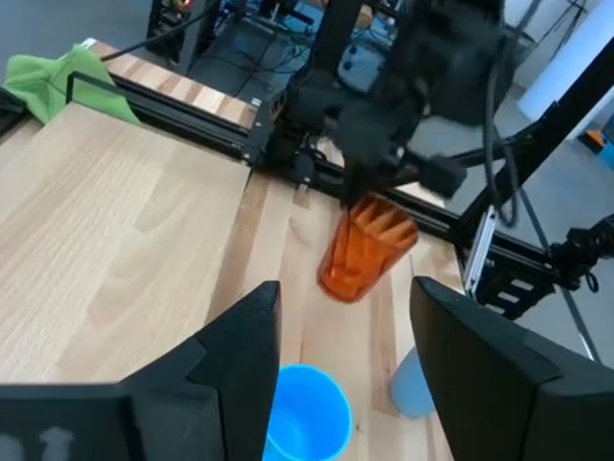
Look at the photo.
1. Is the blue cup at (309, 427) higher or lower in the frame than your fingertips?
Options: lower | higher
lower
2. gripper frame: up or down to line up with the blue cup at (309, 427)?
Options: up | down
down
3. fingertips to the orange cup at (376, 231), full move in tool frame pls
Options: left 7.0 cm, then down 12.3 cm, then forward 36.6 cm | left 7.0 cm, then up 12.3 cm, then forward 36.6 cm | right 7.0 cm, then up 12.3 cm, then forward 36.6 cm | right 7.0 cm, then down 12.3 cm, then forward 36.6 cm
right 7.0 cm, then down 12.3 cm, then forward 36.6 cm
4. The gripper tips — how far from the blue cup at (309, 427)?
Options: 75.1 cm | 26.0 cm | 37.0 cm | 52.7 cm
37.0 cm
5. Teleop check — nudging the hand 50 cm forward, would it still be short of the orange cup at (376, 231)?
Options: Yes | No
No
